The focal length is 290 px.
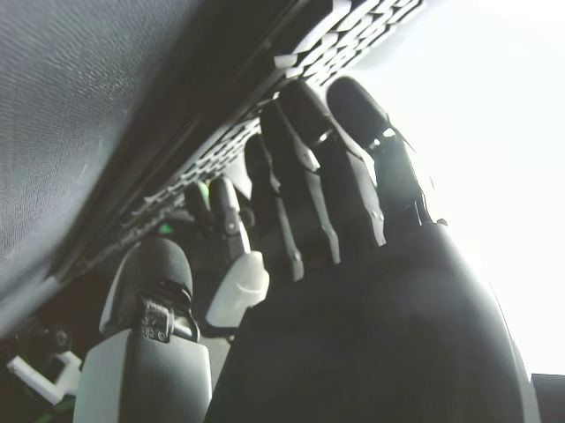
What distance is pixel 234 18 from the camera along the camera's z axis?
0.085 m

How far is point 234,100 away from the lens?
0.365 feet

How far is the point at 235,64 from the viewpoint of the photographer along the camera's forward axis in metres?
0.094

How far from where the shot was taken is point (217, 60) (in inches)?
3.74

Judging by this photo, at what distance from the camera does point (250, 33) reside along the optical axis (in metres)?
0.086
